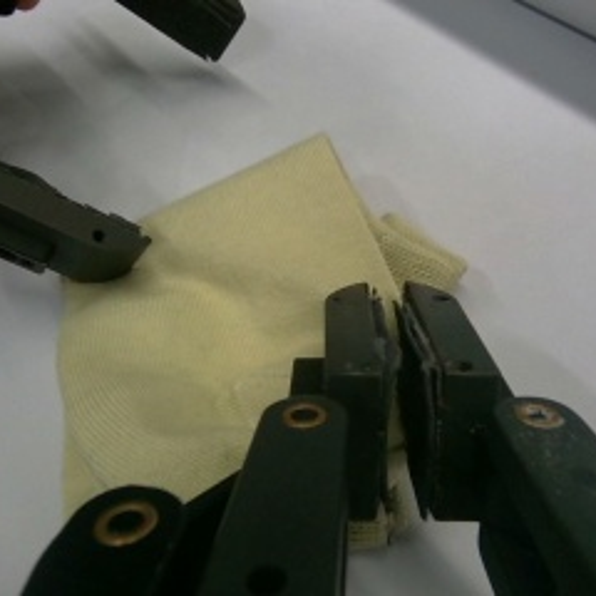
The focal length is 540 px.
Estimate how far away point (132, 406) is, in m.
0.10
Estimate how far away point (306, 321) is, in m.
0.10
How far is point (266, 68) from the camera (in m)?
0.19
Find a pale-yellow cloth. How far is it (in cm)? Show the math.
Location: (185, 336)
Endpoints: (67, 447), (359, 201)
Size in the image = sqrt((359 - 67)**2 + (447 - 201)**2) = 382 px
True size ~ 7.4 cm
Distance from the camera = focal length * true size / size in the image = 540 * 7.4 / 382 = 10.5 cm
